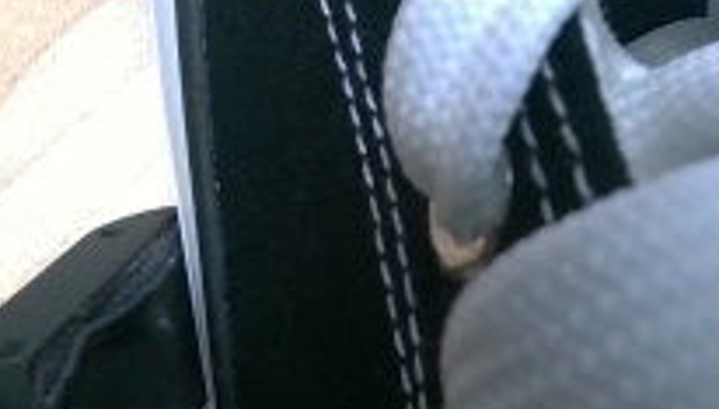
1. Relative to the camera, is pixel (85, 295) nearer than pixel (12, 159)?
Yes.
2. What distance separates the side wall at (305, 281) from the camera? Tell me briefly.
Maybe 8.2 cm.
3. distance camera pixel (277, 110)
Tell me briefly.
About 8.2 cm from the camera.
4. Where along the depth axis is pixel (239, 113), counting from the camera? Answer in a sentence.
It's about 8.5 cm away.
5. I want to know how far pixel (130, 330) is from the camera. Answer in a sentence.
I'd say 8.5 cm.
